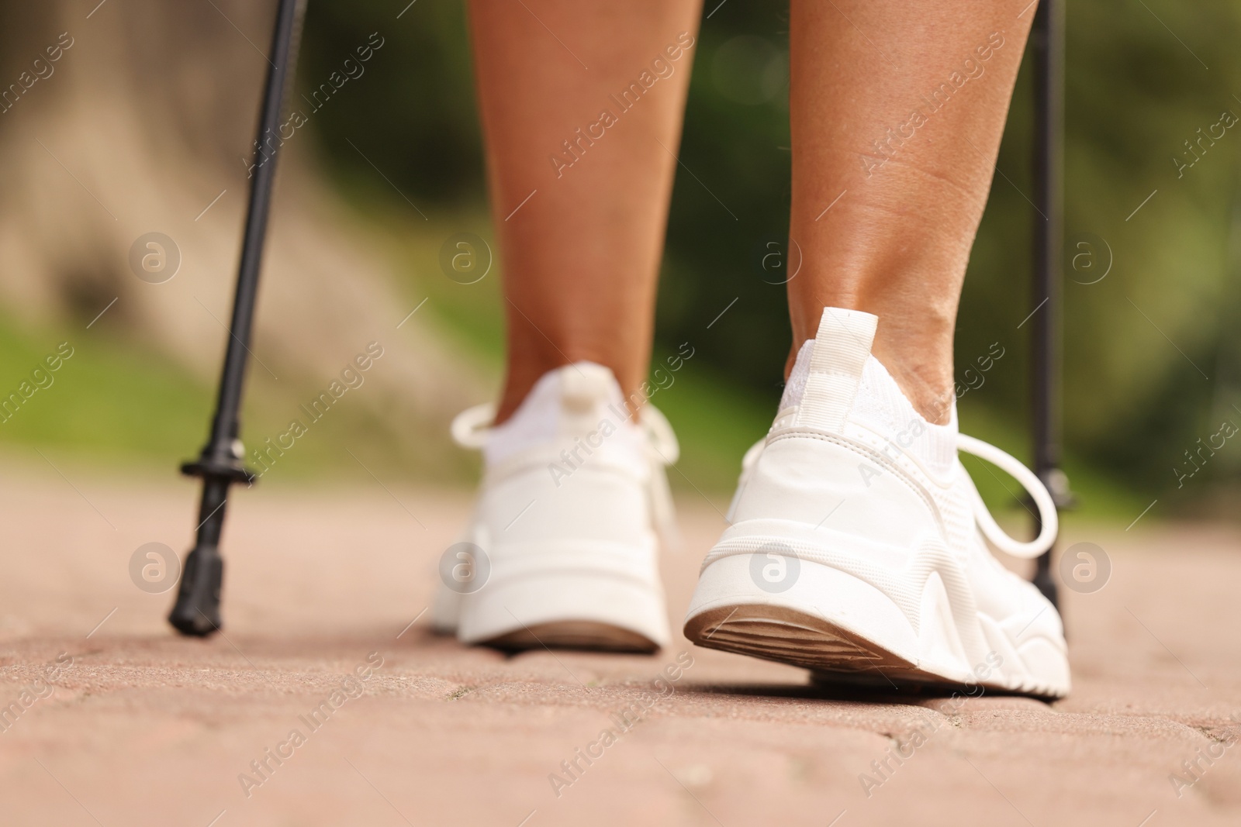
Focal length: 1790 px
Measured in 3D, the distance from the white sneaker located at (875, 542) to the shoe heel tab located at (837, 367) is 6.3 centimeters.
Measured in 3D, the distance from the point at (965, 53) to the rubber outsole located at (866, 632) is 20.6 centimeters.
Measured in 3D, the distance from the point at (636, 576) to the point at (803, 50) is 25.1 centimeters.
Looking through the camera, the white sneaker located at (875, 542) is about 61.9 centimeters away.
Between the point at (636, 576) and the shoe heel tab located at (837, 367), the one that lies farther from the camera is the point at (636, 576).
